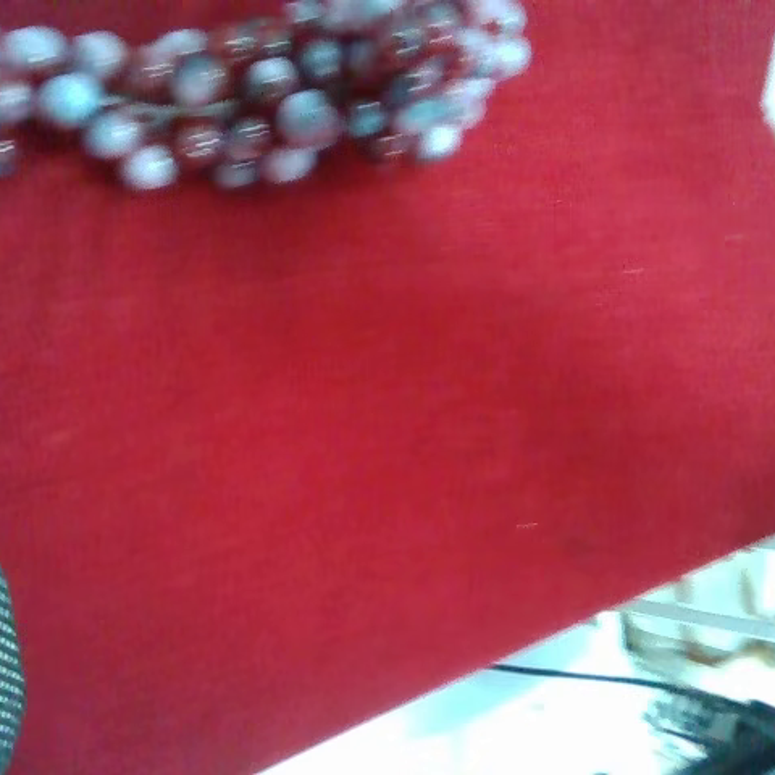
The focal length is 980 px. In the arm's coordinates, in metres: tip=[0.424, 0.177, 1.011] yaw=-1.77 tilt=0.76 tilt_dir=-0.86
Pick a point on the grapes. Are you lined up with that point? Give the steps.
Grapes: pixel (194, 99)
Spot straight below the gripper: (21, 585)
Gap right in the picture ~ 0.049 m
Gap up in the picture ~ 0.177 m
Picture right, in the arm's axes = (cos(yaw), sin(yaw)) = (cos(-1.77), sin(-1.77)) = (-0.198, -0.980)
Picture up, in the arm's axes = (-sin(yaw), cos(yaw)) = (0.980, -0.198)
Move = gap right * picture right + gap up * picture up = 0.049 * (-0.198, -0.980) + 0.177 * (0.980, -0.198) = (0.164, -0.083) m
Target = tip + move = (0.424, 0.177) + (0.164, -0.083) = (0.588, 0.094) m
Length of the move = sqrt(0.164**2 + (-0.083)**2) = 0.184 m
Lined up (within 0.02 m)? 0.184 >= 0.02, so no
